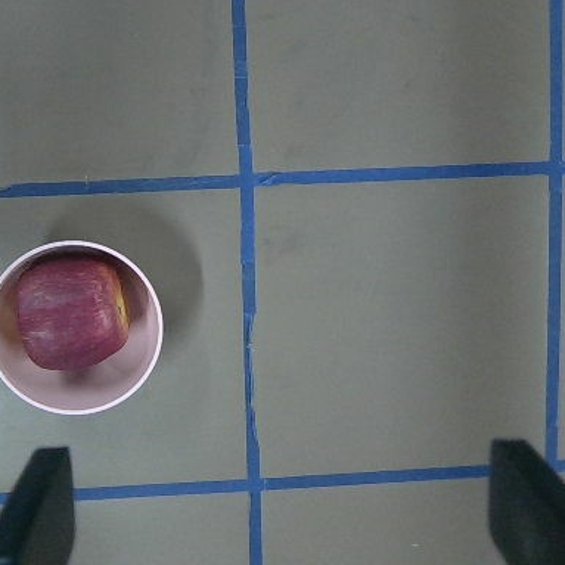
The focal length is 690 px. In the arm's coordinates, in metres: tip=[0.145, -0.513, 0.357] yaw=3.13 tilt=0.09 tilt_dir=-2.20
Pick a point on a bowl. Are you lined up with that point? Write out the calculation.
Bowl: pixel (86, 391)
Where the gripper would land: (223, 275)
Offset right in the image ~ -0.100 m
Offset up in the image ~ -0.076 m
Image right, in the arm's axes = (cos(yaw), sin(yaw)) = (cos(3.13), sin(3.13)) = (-1.000, 0.012)
Image up, in the arm's axes = (-sin(yaw), cos(yaw)) = (-0.012, -1.000)
Move = offset right * image right + offset up * image up = -0.100 * (-1.000, 0.012) + (-0.076) * (-0.012, -1.000) = (0.101, 0.075) m
Goal = tip + move = (0.145, -0.513) + (0.101, 0.075) = (0.246, -0.438) m
Distance to move = sqrt(0.101**2 + 0.075**2) = 0.126 m
Lined up (within 0.02 m)? 0.126 >= 0.02, so no
